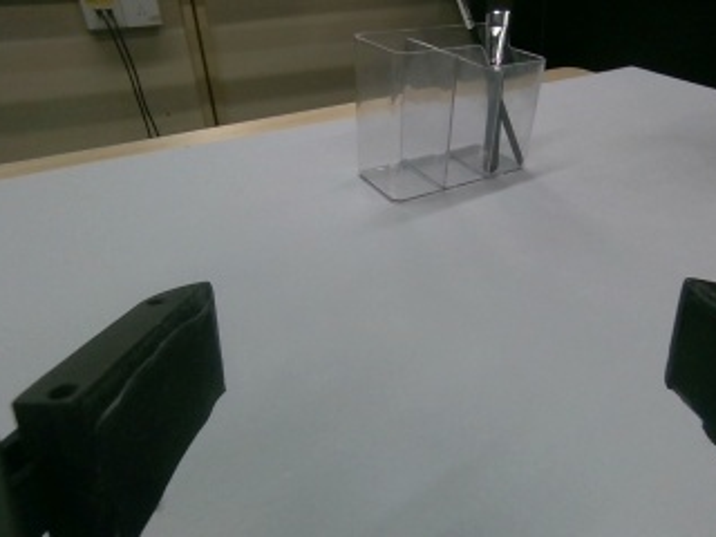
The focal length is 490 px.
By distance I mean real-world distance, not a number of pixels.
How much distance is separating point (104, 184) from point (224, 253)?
14.2cm

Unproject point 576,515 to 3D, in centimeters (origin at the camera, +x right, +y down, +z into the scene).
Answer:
(7.6, 8.6, 16.2)

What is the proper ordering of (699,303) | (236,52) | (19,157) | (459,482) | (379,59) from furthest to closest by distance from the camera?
1. (236,52)
2. (19,157)
3. (379,59)
4. (459,482)
5. (699,303)

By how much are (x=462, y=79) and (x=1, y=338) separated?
29.0cm

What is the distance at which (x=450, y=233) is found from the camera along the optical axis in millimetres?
308

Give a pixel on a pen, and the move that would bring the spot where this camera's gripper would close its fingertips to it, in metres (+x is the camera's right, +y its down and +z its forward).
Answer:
(495,90), offset (0.076, -0.129, 0.213)

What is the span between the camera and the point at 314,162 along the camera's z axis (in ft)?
1.300

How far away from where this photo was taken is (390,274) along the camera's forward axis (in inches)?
10.88

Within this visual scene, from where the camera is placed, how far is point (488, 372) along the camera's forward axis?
21.5cm

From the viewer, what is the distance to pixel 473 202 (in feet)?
1.121

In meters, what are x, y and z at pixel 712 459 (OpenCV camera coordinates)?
(0.137, 0.074, 0.176)

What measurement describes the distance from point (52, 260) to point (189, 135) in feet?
0.809

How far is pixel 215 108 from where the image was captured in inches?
59.29

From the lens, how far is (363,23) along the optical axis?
1.623 meters

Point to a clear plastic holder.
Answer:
[444,108]

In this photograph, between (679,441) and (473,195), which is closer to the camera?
(679,441)

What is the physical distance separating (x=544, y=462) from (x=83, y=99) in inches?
57.11

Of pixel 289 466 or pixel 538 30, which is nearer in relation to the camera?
pixel 289 466

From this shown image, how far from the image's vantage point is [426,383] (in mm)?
211
